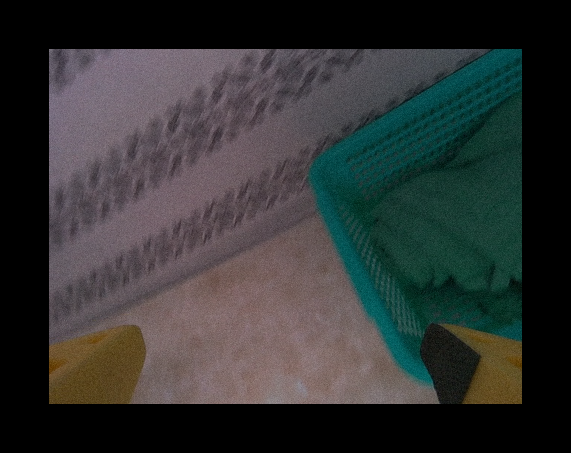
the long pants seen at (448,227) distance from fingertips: 21.0cm
